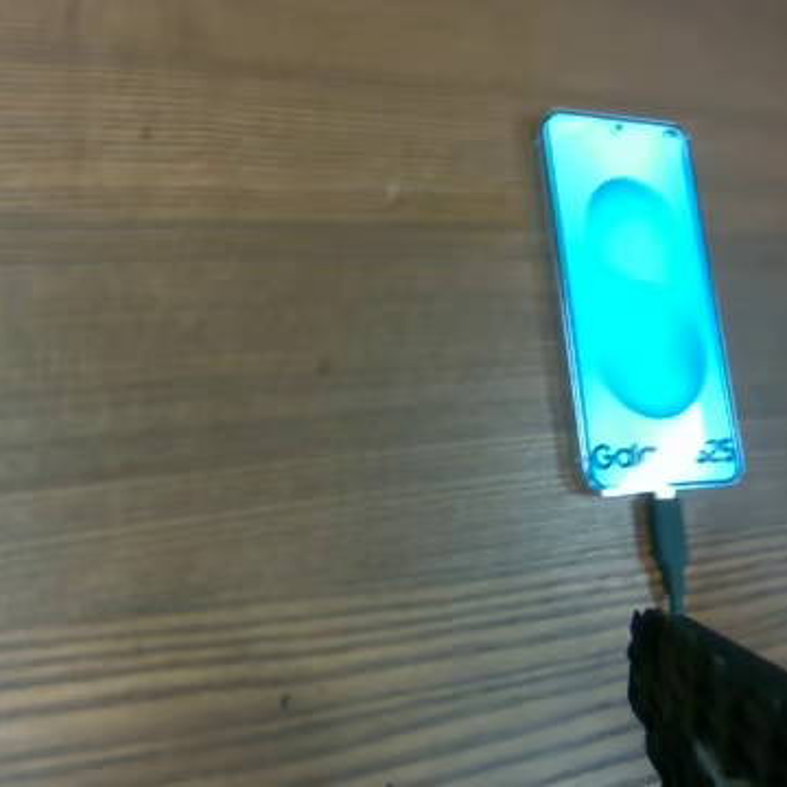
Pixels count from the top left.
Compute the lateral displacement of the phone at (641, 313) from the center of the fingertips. Around 12.4 cm to the right.
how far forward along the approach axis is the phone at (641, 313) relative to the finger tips 18.3 cm more.
